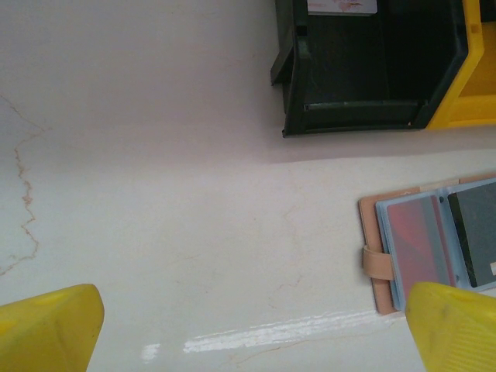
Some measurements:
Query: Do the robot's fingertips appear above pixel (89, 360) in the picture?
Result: Yes.
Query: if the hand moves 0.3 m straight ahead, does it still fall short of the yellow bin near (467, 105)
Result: No.
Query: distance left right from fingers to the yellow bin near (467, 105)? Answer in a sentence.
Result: Measured sideways from the fingers, the position of the yellow bin near (467, 105) is 0.170 m to the right.
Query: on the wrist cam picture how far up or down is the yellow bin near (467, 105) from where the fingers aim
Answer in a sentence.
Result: Seen from the wrist camera, the yellow bin near (467, 105) sits off the gripper axis vertically, at 0.026 m up.
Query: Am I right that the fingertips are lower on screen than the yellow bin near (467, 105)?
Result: Yes.
